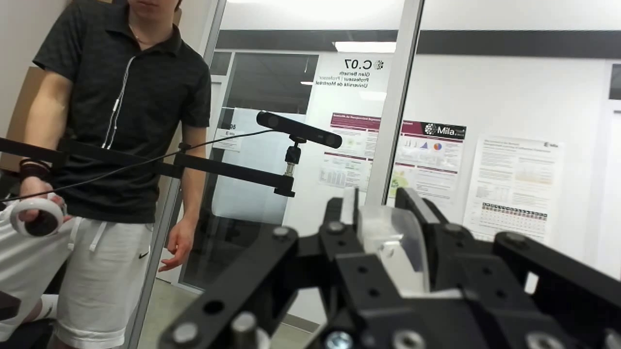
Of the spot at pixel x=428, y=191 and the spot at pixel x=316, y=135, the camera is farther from the spot at pixel x=428, y=191.
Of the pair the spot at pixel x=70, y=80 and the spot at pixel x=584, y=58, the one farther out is the spot at pixel x=584, y=58.
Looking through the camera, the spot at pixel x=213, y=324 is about 0.3 feet away.
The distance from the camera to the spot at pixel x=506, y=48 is 8.0 feet.
